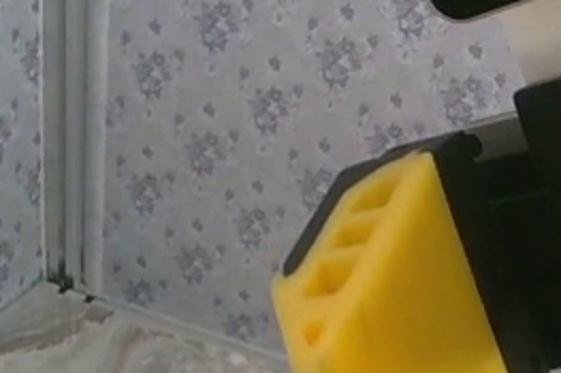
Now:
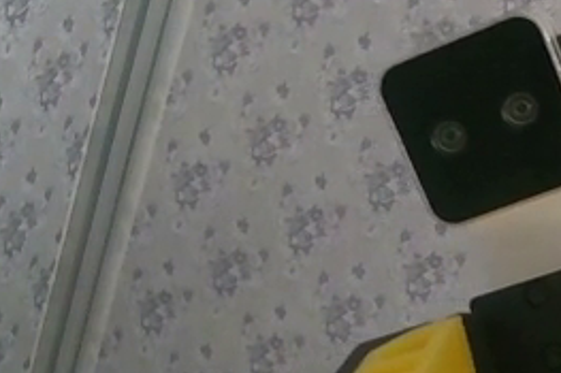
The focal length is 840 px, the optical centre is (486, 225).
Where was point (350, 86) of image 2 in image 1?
out of view
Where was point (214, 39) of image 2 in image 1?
out of view
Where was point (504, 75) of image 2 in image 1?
moved
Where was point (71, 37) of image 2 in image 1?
out of view
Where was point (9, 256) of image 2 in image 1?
out of view
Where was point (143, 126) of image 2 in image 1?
out of view
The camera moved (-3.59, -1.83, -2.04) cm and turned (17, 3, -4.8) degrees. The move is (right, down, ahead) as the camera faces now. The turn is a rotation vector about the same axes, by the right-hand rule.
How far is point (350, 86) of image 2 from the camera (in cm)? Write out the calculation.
Same point in image 1: out of view, so can't triangulate
Depth by eye ~ 73.1 cm
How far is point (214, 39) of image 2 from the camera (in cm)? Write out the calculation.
Same point in image 1: out of view, so can't triangulate
Depth by eye ~ 74.4 cm
